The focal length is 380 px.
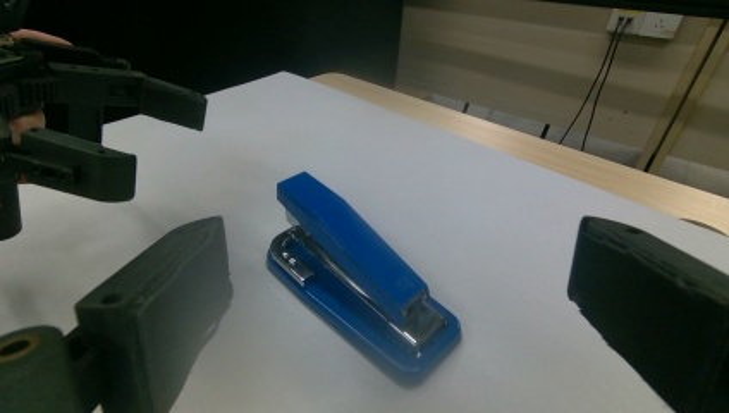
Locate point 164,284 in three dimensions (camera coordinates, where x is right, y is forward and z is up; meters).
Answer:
(-0.034, 0.064, -0.014)

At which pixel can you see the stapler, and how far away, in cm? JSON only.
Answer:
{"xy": [361, 274], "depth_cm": 19.9}

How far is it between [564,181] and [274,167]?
10.62 inches

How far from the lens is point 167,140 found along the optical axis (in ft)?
1.344

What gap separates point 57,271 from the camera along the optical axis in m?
0.255

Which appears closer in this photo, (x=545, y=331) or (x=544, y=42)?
(x=545, y=331)

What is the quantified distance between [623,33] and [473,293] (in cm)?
126.8

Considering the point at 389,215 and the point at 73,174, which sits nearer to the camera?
the point at 73,174

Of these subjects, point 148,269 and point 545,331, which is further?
point 545,331

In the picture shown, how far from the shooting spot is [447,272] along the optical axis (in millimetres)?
252

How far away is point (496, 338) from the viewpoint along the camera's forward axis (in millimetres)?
212

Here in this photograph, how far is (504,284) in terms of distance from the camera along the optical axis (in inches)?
9.57

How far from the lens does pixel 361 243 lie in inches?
8.11

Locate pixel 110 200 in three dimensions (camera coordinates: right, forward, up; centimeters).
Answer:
(-10.7, 15.6, 0.2)

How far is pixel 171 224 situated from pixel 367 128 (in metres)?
0.231

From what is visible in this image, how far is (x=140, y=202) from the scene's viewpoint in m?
0.318

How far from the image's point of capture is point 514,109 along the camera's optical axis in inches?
56.23

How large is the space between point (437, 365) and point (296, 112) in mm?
356
